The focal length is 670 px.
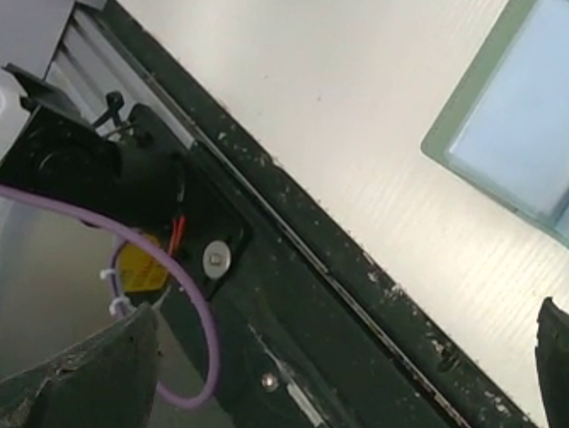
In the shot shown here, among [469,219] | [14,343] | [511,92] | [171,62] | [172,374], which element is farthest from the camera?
[14,343]

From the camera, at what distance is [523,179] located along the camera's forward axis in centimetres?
31.1

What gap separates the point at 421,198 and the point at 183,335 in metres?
0.235

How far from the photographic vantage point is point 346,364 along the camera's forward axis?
404mm

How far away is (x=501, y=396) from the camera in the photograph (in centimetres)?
33.1

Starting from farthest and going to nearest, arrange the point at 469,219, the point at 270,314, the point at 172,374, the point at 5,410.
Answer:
the point at 172,374 → the point at 270,314 → the point at 469,219 → the point at 5,410

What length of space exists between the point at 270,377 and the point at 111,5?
1.410 ft

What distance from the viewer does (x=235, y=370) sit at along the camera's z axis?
47.2cm

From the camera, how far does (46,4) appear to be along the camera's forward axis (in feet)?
2.372

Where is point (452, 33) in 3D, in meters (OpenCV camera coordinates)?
(0.096, -0.103, 0.377)

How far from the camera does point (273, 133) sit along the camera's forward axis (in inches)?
18.86

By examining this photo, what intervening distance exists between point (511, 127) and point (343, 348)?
0.567ft

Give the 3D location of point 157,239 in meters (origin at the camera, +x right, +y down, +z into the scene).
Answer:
(-0.098, 0.021, 0.543)

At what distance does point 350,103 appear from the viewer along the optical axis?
0.429 metres

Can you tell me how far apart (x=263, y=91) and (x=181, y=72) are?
0.369ft

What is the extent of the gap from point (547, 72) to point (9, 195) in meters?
0.333

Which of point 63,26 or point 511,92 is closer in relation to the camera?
point 511,92

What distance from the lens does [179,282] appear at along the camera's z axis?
1.737 ft

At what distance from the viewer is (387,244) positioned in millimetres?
391

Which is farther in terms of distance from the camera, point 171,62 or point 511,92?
point 171,62

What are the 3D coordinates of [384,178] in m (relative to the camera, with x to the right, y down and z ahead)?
(0.060, -0.021, 0.400)

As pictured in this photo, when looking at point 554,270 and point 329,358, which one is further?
point 329,358

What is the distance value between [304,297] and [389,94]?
0.141 m
